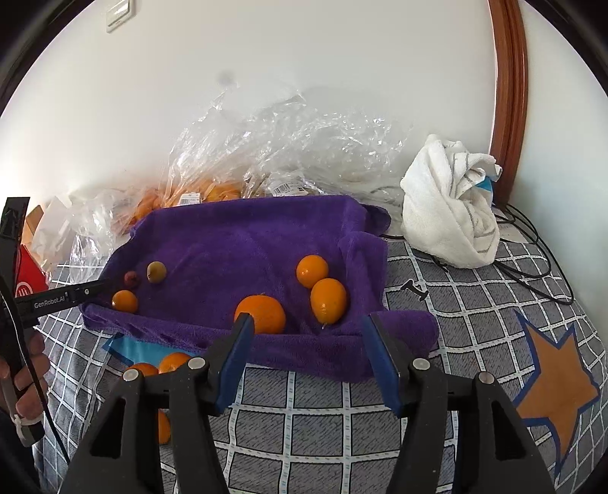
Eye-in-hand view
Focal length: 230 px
**Question:** Please work out how wide the large orange near column 328, row 295 is. Round it.
**Answer:** 3 centimetres

**Question:** Which of the purple towel or the large orange near column 328, row 295 is the shorter distance from the camera?
**Answer:** the large orange

**Question:** Give an estimate of the distance between the large orange near column 328, row 295 and the purple towel near column 222, row 252. Round it.
**Answer:** 16 centimetres

